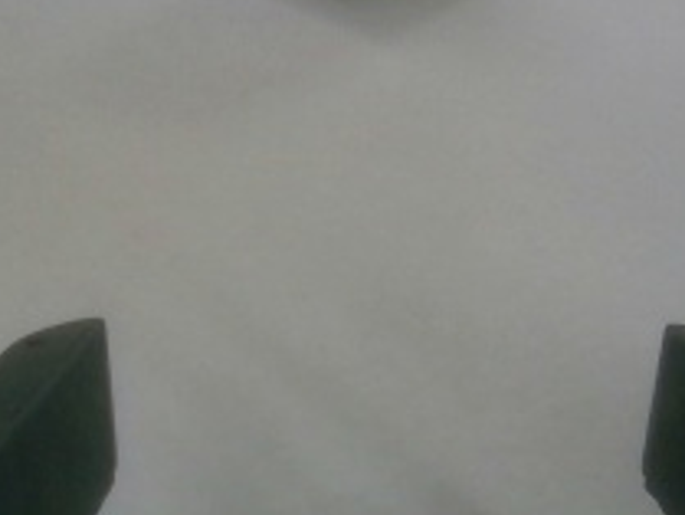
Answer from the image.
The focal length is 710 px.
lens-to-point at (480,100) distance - 22.6 centimetres
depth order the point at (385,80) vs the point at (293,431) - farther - The point at (385,80)
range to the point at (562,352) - 16.0 centimetres
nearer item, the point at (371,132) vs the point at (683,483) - The point at (683,483)
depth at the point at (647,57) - 24.3 centimetres
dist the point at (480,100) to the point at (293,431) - 12.8 centimetres
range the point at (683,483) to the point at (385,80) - 16.9 centimetres
